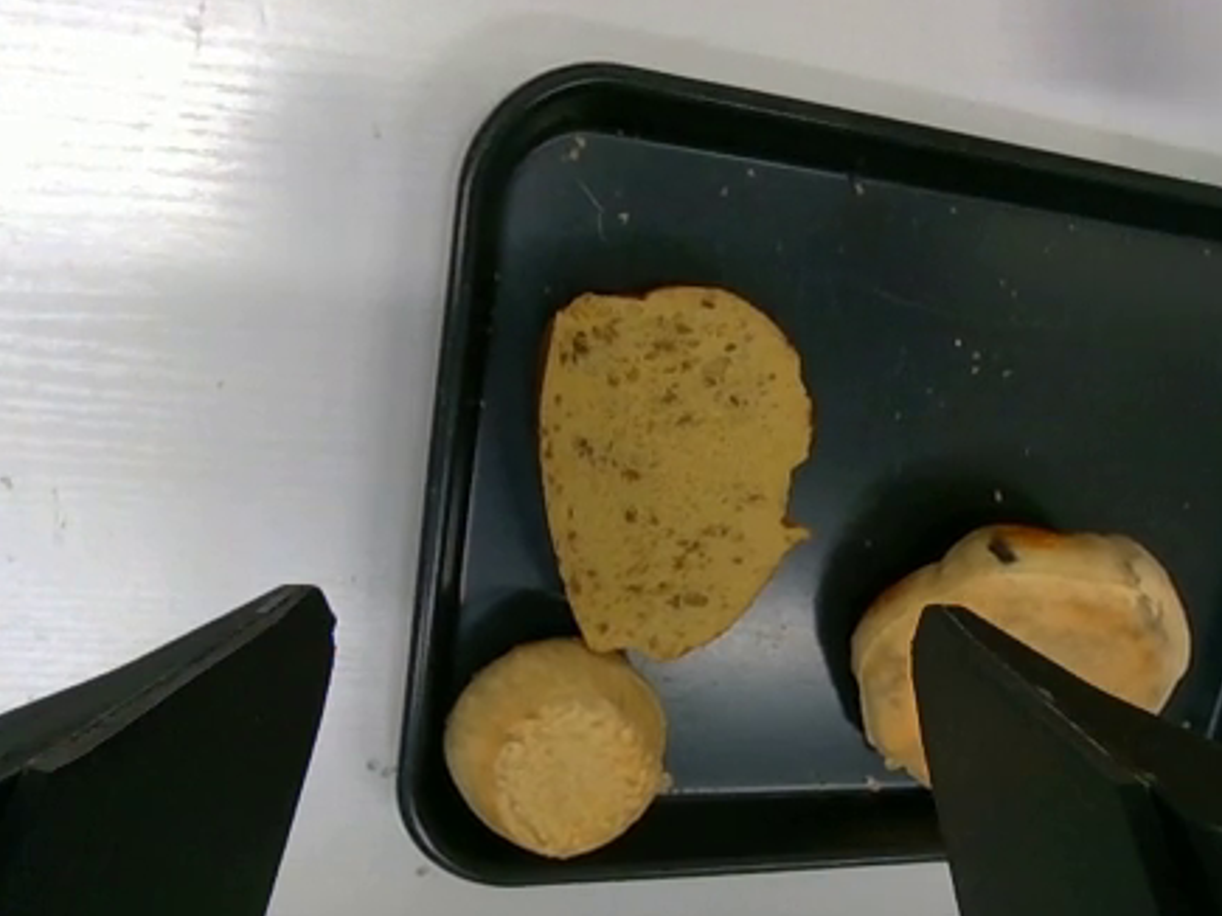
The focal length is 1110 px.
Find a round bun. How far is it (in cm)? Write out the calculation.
Location: (557, 729)
Edge pixels: (483, 670), (634, 821)
Span in the image = √((634 − 483)² + (821 − 670)²) = 214 px
Physical span ≈ 6.5 cm
Distance from the camera = focal length × physical span / span in the image = 1110 × 6.5 / 214 = 33.7 cm
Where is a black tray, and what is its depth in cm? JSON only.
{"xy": [1043, 341], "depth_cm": 36.8}
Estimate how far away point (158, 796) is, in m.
0.098
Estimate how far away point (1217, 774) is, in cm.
8.7
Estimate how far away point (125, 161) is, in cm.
27.1
